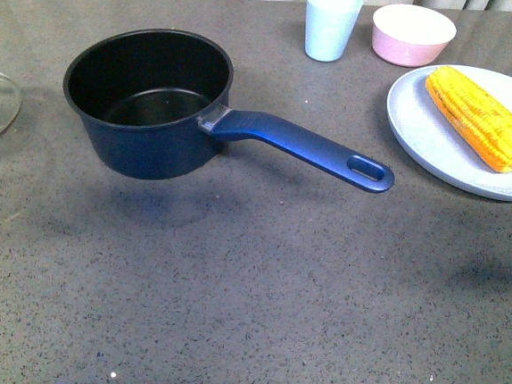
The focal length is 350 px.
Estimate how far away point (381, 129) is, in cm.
44.0
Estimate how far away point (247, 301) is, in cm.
30.2
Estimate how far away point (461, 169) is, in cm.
40.3
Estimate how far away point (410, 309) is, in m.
0.30
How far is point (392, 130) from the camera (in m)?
0.42
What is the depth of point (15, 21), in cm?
61.1
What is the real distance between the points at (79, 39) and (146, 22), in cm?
11.8
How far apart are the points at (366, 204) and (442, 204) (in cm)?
8.4
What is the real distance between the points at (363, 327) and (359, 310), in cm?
1.4
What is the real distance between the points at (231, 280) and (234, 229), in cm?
5.2
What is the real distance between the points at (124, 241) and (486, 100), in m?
0.43
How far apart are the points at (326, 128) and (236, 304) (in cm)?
25.2
